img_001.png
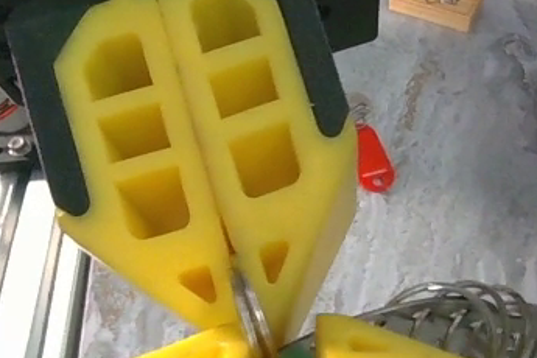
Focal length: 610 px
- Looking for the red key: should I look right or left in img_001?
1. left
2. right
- 2
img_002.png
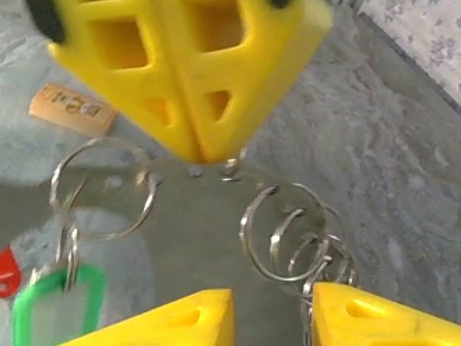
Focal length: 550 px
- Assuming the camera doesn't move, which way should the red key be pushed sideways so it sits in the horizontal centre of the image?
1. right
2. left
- 1
